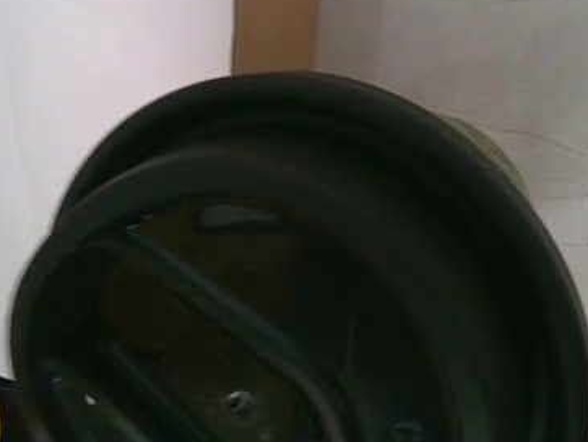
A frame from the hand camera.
i need the depth for the black lid
Tell me briefly. It's about 7.8 cm away.
What planar move lines the claw up with the black lid, no forward motion? Tell me briefly. About 0.2 cm left and 2.0 cm up.
